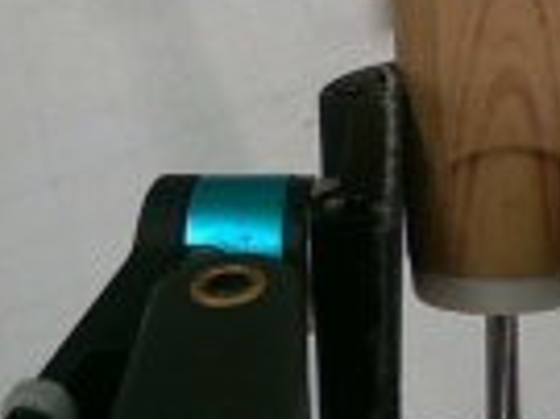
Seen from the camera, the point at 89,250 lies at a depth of 272 millimeters.
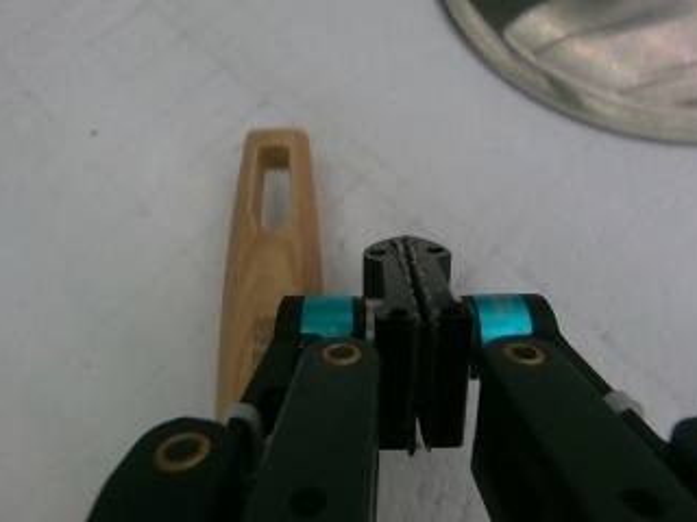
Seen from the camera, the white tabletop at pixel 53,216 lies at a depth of 131 millimeters.
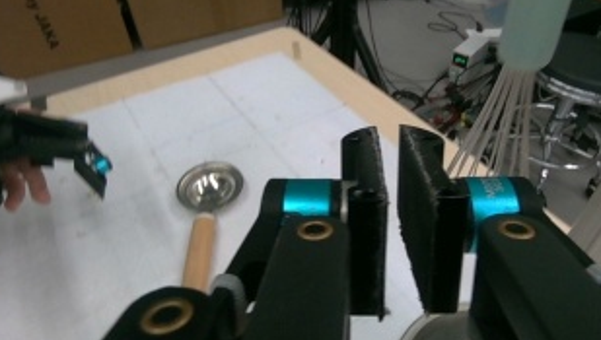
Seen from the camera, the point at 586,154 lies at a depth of 1284 millimeters.
